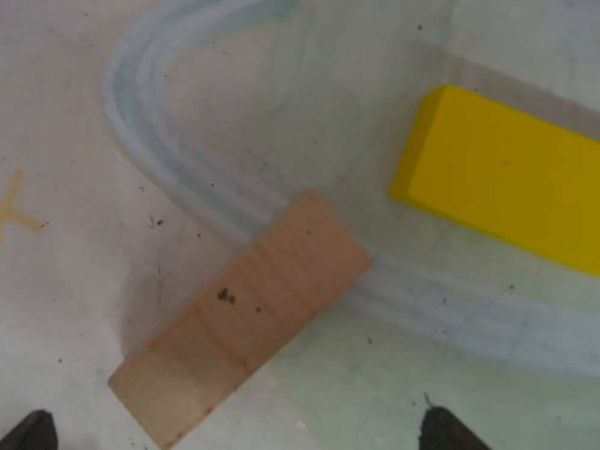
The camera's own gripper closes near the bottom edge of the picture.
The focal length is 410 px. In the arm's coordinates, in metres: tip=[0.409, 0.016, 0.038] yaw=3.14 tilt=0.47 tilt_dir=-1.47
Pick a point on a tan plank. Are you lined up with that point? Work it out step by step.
Tan plank: pixel (305, 259)
Spot straight below the gripper: (242, 384)
Offset right in the picture: about 0.018 m
Offset up in the picture: about 0.037 m
Picture right, in the arm's axes = (cos(yaw), sin(yaw)) = (cos(3.14), sin(3.14)) = (-1.000, 0.002)
Picture up, in the arm's axes = (-sin(yaw), cos(yaw)) = (-0.002, -1.000)
Move = offset right * picture right + offset up * picture up = 0.018 * (-1.000, 0.002) + 0.037 * (-0.002, -1.000) = (-0.018, -0.037) m
Target = tip + move = (0.409, 0.016) + (-0.018, -0.037) = (0.391, -0.021) m
Distance to move = sqrt((-0.018)^2 + (-0.037)^2) = 0.041 m
Lined up (within 0.02 m)? 0.041 >= 0.02, so no
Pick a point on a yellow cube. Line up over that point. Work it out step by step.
Yellow cube: pixel (545, 189)
Spot straight below the gripper: (242, 384)
Offset right in the picture: about 0.079 m
Offset up in the picture: about 0.054 m
Picture right, in the arm's axes = (cos(yaw), sin(yaw)) = (cos(3.14), sin(3.14)) = (-1.000, 0.002)
Picture up, in the arm's axes = (-sin(yaw), cos(yaw)) = (-0.002, -1.000)
Move = offset right * picture right + offset up * picture up = 0.079 * (-1.000, 0.002) + 0.054 * (-0.002, -1.000) = (-0.079, -0.054) m
Target = tip + move = (0.409, 0.016) + (-0.079, -0.054) = (0.330, -0.038) m
Distance to move = sqrt((-0.079)^2 + (-0.054)^2) = 0.096 m
Lined up already (within 0.02 m)? 0.096 >= 0.02, so no
